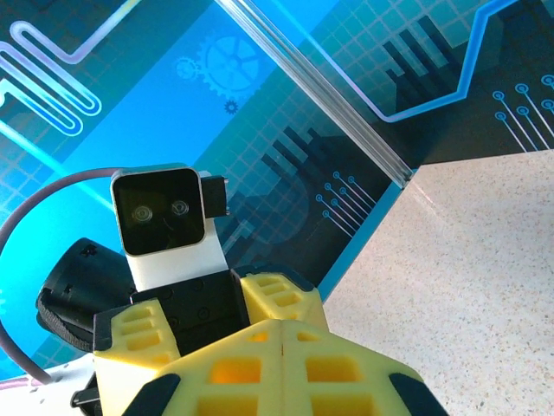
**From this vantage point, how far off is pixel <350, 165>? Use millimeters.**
About 856 millimeters

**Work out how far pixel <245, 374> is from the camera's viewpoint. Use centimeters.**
About 7.3 centimeters

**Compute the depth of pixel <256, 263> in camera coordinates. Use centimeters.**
About 78.6 centimeters

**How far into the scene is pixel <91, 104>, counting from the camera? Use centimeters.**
About 66.7 centimeters

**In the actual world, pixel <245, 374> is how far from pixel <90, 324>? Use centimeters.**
About 20.2 centimeters

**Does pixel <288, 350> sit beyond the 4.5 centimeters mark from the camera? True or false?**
True

